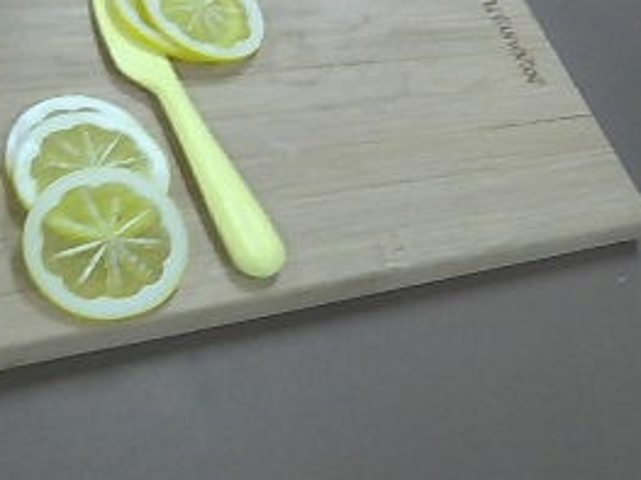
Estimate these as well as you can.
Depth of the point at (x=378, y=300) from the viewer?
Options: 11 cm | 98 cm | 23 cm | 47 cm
47 cm
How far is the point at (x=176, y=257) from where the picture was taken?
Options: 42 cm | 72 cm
42 cm
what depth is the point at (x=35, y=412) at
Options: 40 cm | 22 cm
40 cm
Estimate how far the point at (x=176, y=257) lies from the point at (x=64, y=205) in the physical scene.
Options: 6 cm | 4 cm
4 cm
